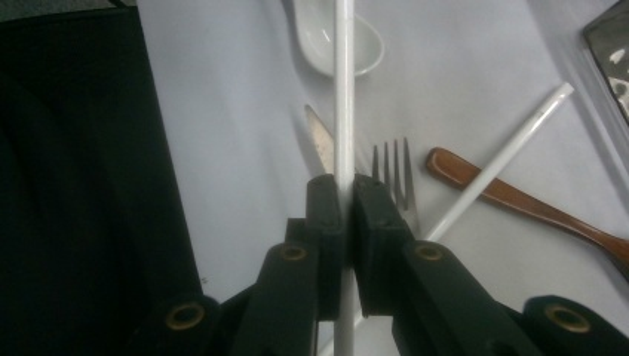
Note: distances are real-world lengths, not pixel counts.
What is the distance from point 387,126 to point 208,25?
4.75 inches

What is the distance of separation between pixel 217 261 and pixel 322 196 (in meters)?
0.104

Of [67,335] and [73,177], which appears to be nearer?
[67,335]

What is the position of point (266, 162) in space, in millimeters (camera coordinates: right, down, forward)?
(-26, -9, 176)

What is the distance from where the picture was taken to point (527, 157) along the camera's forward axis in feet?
0.609

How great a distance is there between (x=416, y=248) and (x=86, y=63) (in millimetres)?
295

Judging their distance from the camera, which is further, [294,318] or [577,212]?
[577,212]

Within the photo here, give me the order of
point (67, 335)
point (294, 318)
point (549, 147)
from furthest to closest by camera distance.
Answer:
point (549, 147) → point (67, 335) → point (294, 318)

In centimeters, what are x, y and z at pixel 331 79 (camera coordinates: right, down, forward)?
(1.0, -5.7, 18.7)

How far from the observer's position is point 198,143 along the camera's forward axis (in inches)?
6.91

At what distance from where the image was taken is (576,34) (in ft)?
0.668

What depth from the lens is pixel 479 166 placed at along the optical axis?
0.183 metres

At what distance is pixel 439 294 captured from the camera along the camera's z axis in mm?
54

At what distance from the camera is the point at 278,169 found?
17.5 cm

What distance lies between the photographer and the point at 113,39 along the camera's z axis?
0.882ft

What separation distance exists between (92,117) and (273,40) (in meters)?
0.146

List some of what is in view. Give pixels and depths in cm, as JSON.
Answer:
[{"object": "white ceramic spoon", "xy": [321, 42], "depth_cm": 18.2}, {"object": "brown wooden spoon", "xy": [518, 199], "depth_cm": 17.3}, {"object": "metal fork", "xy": [408, 184], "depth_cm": 17.8}, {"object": "white chopstick", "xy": [343, 89], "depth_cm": 8.8}, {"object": "knife", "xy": [319, 146], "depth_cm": 16.2}]

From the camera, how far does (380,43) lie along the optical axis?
0.564 feet
